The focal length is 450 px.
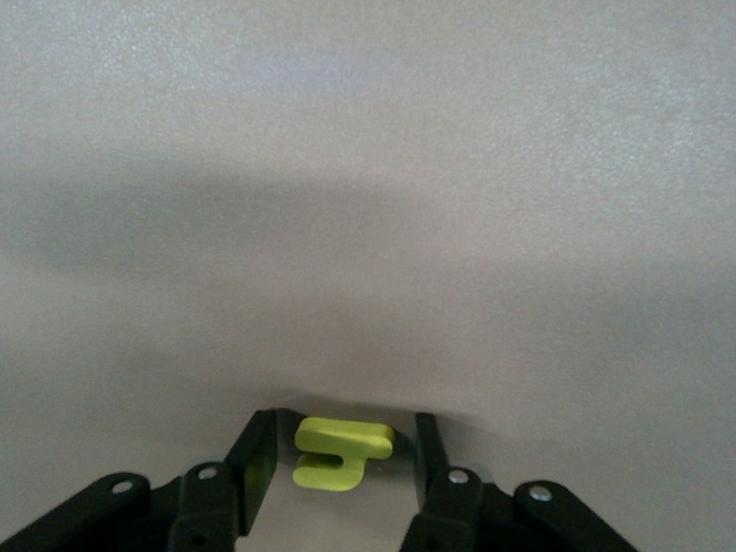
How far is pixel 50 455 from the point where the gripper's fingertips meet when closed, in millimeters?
110

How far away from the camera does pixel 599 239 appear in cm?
13.4

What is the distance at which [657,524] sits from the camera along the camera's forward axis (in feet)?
0.506

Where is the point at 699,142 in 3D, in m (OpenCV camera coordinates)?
(0.093, -0.039, 0.126)

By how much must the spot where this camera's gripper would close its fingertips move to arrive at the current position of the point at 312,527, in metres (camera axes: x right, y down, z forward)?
(-0.012, 0.030, 0.001)

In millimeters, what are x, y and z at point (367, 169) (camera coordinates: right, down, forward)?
(-1, -33, 134)

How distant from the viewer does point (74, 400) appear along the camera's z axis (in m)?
0.159

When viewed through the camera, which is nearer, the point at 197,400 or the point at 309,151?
the point at 309,151

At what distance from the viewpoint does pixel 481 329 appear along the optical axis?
14.3 cm

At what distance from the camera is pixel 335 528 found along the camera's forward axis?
165 mm

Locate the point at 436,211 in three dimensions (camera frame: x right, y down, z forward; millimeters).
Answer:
(20, -21, 135)

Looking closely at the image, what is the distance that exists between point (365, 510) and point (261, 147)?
0.130 metres

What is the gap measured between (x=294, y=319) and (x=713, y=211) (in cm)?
13.1

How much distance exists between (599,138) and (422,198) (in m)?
0.053

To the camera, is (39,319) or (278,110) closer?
(278,110)

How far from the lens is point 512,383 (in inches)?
5.75

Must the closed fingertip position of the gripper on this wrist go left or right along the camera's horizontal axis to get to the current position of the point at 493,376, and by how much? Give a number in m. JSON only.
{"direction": "right", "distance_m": 0.050}

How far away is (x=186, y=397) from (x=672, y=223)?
0.166m

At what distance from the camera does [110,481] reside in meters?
0.106

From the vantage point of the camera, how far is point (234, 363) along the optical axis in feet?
0.498

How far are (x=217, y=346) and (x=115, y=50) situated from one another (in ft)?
0.315

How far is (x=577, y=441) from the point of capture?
5.87 inches

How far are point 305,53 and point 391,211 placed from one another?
2.03 inches

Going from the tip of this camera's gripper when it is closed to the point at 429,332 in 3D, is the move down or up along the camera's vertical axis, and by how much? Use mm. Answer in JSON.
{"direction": "up", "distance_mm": 45}
